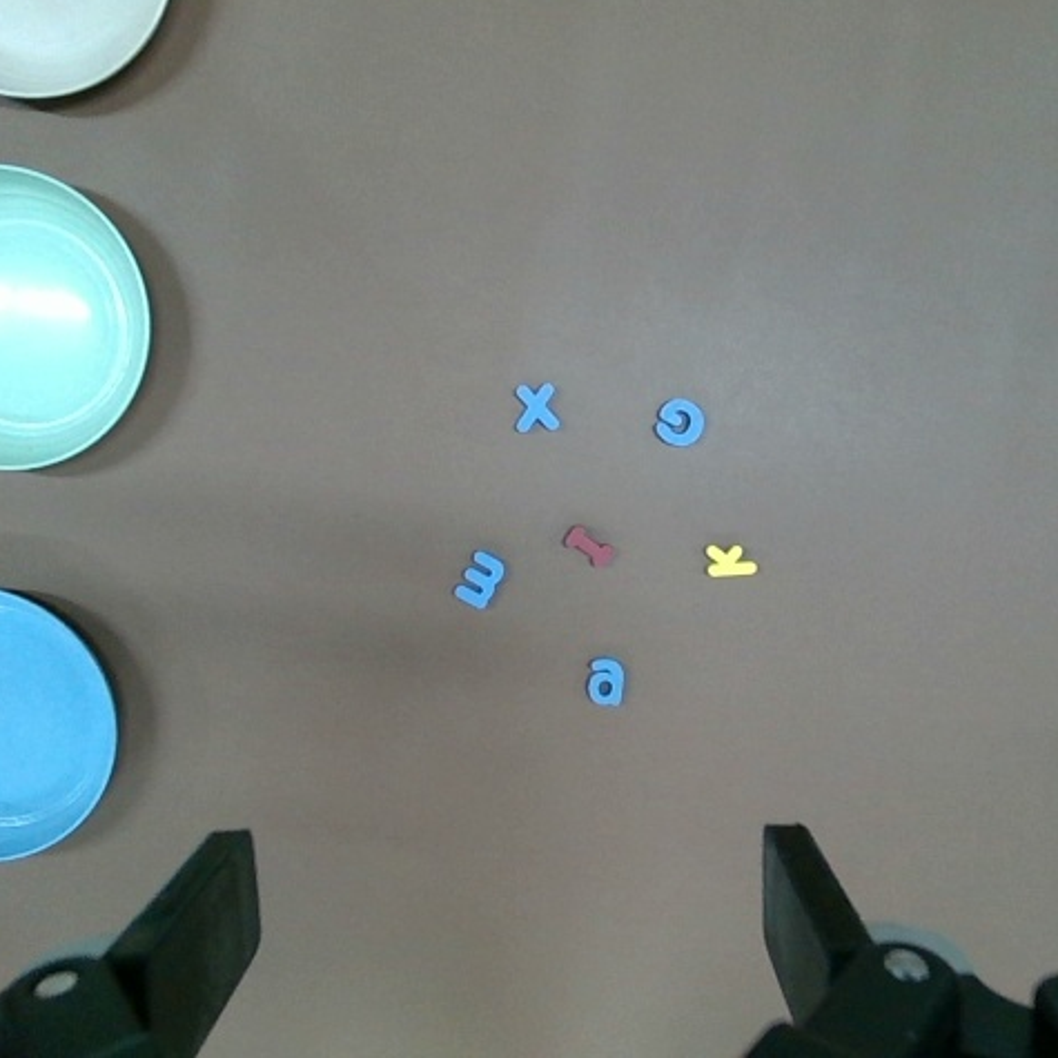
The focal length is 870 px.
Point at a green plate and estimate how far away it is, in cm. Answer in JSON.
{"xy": [1, 328], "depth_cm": 58.5}
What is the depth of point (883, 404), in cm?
58.9
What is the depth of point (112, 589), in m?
0.608
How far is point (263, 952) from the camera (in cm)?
63.7
